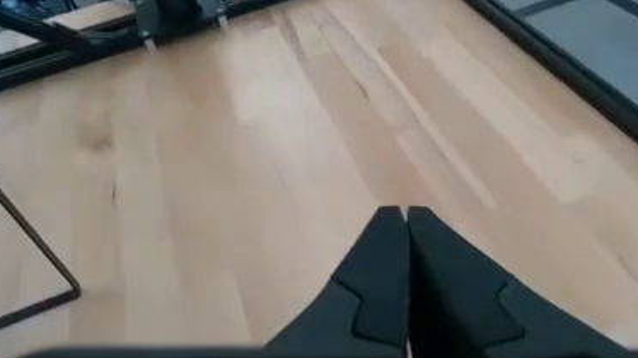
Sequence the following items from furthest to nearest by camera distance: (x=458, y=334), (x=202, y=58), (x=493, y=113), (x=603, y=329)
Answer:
(x=202, y=58)
(x=493, y=113)
(x=603, y=329)
(x=458, y=334)

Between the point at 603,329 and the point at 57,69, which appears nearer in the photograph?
the point at 603,329

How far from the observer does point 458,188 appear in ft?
1.644

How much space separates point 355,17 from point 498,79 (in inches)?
9.21

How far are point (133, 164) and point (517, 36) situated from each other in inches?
18.18

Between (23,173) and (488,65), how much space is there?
0.542 metres

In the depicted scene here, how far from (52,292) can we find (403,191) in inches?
12.84

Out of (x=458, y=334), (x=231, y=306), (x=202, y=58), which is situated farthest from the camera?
(x=202, y=58)

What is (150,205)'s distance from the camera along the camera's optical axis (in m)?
0.557

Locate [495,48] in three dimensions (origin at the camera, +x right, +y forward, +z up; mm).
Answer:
(209, 633, 155)

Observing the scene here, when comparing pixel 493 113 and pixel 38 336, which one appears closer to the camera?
pixel 38 336

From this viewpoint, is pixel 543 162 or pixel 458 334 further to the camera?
pixel 543 162

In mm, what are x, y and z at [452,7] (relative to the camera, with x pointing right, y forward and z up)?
(179, 712, 229)

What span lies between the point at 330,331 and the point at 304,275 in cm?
41.1

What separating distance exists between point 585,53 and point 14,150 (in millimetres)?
1882

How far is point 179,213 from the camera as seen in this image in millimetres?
542

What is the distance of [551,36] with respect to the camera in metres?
2.033

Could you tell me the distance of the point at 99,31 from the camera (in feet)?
2.612

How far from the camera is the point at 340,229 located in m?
0.493

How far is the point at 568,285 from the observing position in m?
0.416

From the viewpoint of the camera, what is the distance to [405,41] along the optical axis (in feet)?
2.227

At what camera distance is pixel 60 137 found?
0.666m

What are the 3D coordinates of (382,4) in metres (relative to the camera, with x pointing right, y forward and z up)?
(0.090, 0.751, 0.245)
